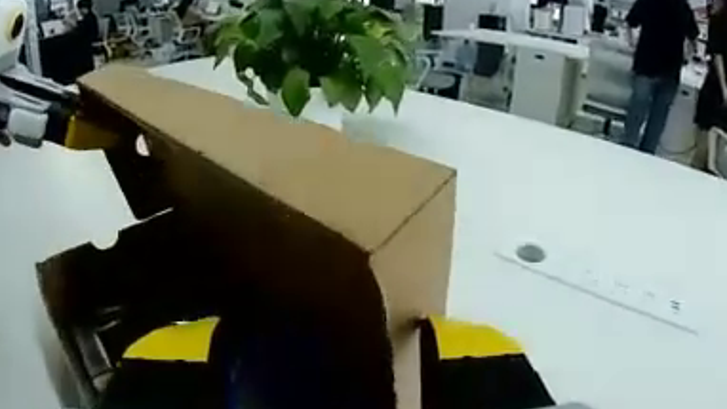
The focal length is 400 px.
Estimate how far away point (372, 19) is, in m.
0.669
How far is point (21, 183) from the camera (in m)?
0.611
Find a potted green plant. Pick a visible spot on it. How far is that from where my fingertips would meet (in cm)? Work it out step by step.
Where the fingertips would meet: at (353, 311), depth ~ 12.8 cm
Potted green plant: at (295, 44), depth ~ 63.4 cm
Ahead = object depth - fingertip depth = 63.4 - 12.8 = 50.6 cm
Right of the fingertips ~ -5.1 cm
Down from the fingertips ~ -22.2 cm
Straight-line distance = sqrt(ahead**2 + right**2 + down**2) = sqrt(50.6**2 + (-5.1)**2 + (-22.2)**2) = 55.5 cm
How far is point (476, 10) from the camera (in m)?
4.830
